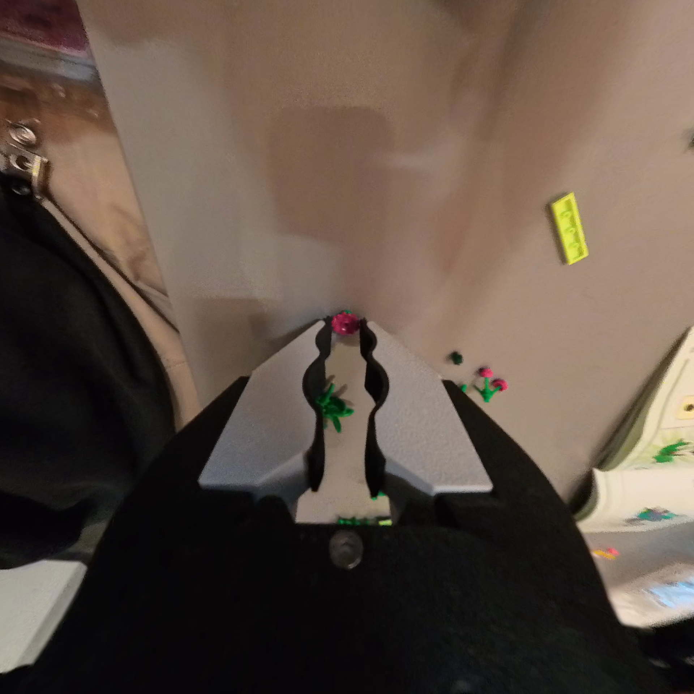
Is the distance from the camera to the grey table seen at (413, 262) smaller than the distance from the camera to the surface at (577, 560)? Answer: no
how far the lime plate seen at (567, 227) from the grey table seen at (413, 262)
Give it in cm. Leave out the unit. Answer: 6.5
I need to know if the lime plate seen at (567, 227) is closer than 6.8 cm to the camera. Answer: no
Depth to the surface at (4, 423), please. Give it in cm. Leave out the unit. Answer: 14.3
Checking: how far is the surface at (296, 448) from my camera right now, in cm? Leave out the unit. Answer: 7.1
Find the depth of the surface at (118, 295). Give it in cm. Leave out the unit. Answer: 18.1
